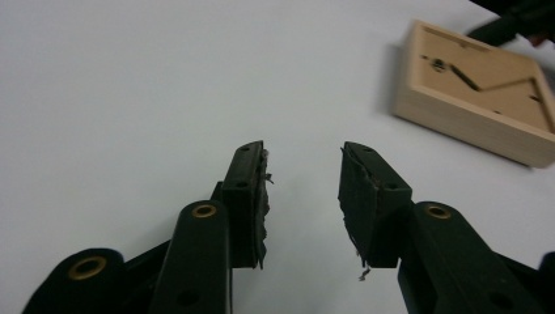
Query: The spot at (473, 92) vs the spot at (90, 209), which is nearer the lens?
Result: The spot at (90, 209)
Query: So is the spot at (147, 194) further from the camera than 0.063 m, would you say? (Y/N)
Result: Y
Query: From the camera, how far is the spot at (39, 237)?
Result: 0.126 m
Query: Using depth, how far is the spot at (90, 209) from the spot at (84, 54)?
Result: 0.129 m
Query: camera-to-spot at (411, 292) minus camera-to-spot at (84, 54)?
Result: -0.135 m
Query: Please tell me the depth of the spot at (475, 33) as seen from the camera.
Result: 0.278 m
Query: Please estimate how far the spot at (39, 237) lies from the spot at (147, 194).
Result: 0.047 m
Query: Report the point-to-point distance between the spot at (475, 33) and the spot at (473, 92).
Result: 0.102 m
